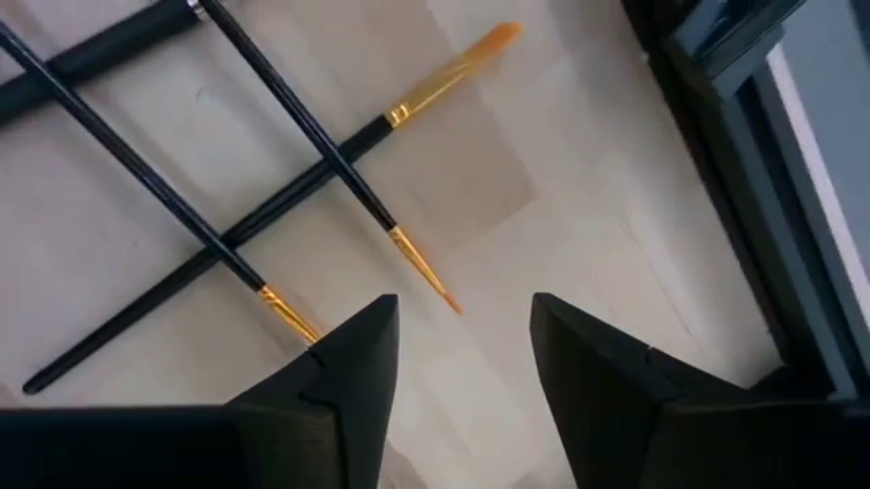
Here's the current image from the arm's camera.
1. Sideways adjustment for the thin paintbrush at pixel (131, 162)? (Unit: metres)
left 0.090 m
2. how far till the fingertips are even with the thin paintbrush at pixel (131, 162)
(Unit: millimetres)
20 mm
